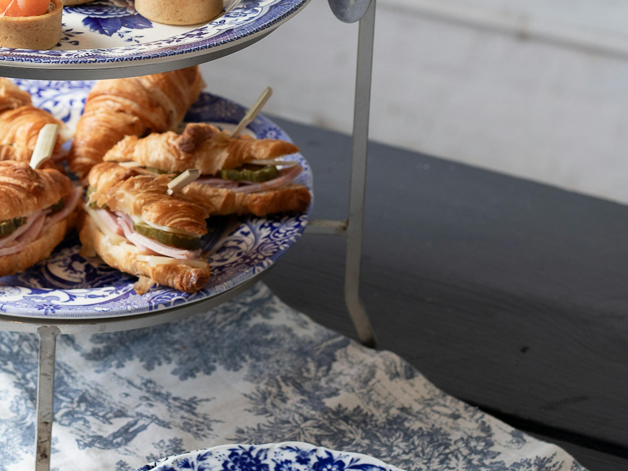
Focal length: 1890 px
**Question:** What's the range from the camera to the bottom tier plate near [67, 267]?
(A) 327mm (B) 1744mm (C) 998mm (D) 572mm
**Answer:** (C)

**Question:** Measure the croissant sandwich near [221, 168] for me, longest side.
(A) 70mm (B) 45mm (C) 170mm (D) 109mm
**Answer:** (D)

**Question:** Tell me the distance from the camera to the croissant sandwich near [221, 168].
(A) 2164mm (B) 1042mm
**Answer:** (B)

